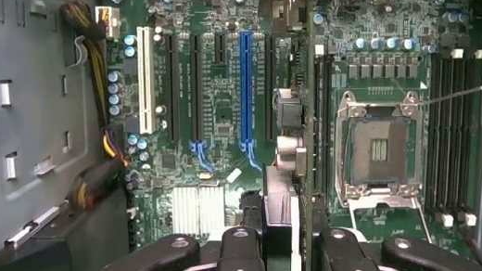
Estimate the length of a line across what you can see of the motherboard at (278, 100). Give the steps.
True size ≈ 31.1 cm
Edge pixels: (109, 97), (475, 104)
Apparent size = √((475 - 109)² + (104 - 97)²) = 366 px
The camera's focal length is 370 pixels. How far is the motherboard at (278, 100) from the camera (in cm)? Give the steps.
Distance = focal length · true size / apparent size = 370 · 31.1 / 366 = 31.4 cm
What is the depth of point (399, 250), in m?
0.10
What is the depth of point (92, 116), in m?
0.29
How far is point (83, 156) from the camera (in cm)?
27.3
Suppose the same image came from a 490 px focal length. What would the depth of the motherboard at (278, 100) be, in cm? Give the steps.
Distance = focal length · true size / apparent size = 490 · 31.1 / 366 = 41.6 cm
